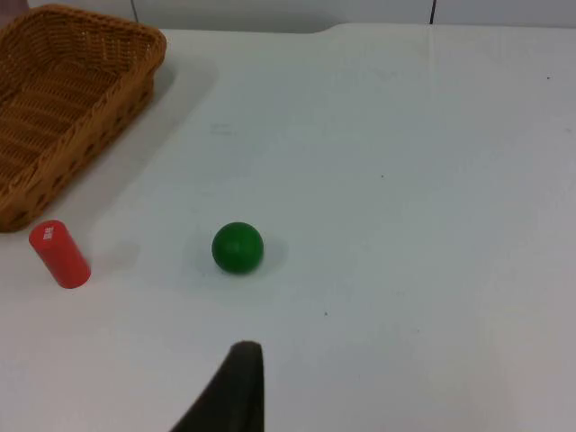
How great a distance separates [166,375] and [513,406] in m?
0.26

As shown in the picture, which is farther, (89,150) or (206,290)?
(89,150)

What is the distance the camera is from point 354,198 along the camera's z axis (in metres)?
0.54

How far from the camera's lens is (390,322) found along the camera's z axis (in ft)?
1.45

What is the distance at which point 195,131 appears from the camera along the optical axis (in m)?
0.61

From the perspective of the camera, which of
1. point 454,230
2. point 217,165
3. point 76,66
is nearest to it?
point 454,230

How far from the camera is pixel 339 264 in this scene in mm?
484

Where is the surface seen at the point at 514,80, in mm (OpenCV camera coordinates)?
(267, -178, 652)

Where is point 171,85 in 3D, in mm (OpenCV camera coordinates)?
(-141, -179, 671)

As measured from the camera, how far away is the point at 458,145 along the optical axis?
0.58m

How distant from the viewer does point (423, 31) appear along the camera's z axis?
731mm

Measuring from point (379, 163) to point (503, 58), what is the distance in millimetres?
251

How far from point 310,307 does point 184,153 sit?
236 millimetres

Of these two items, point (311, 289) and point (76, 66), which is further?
point (76, 66)

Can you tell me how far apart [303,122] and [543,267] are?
289 millimetres

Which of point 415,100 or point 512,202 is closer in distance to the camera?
point 512,202

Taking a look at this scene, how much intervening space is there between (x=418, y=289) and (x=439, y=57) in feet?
1.18

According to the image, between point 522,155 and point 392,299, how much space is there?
231 millimetres

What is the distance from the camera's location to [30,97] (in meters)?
0.64

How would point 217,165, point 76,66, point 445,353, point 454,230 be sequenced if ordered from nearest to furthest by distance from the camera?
point 445,353
point 454,230
point 217,165
point 76,66

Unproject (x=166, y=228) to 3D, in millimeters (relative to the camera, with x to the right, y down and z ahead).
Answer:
(-114, -3, 519)

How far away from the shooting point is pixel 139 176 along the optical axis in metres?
0.57

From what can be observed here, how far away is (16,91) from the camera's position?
2.113 feet
